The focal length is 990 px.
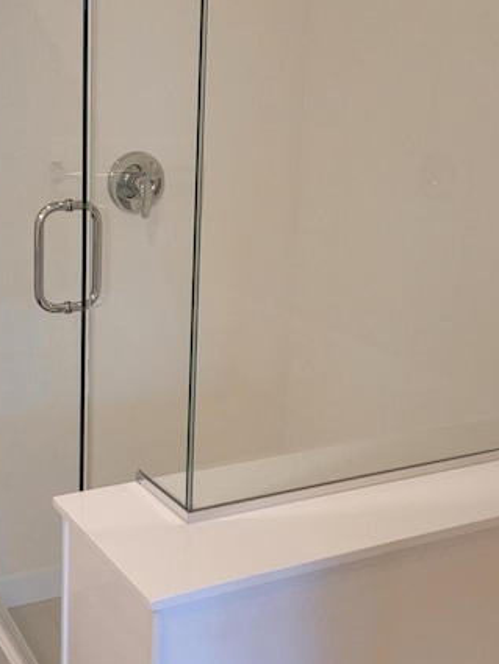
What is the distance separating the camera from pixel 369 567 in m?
1.43

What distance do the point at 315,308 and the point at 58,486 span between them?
728mm

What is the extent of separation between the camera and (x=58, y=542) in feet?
6.23

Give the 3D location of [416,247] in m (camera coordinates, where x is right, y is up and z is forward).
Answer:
(0.34, 0.17, 2.04)

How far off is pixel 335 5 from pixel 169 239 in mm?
874

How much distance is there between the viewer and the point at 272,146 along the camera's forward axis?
2.22 meters

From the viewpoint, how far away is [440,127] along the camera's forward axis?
1.94 meters

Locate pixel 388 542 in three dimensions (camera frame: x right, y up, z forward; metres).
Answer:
(0.19, -0.29, 1.43)

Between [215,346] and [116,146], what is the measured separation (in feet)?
1.43

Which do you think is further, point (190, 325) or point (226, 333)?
point (226, 333)

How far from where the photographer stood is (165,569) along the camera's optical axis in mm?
1307

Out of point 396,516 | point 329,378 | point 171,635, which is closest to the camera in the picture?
point 171,635

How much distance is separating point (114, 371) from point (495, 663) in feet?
2.60

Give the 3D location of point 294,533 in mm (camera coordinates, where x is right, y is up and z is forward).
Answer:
(62, -281, 1427)

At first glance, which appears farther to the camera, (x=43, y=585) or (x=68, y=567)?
(x=43, y=585)

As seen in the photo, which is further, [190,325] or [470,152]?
[470,152]

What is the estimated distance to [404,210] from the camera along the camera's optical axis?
2056 millimetres

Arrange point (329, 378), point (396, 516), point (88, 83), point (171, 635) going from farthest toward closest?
point (329, 378) → point (88, 83) → point (396, 516) → point (171, 635)

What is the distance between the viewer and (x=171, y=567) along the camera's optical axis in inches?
51.7

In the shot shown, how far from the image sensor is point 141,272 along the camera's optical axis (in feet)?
5.72

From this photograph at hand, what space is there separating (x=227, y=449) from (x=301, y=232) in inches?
32.6

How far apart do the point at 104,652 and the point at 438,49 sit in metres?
1.26

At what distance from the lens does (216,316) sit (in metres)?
1.92
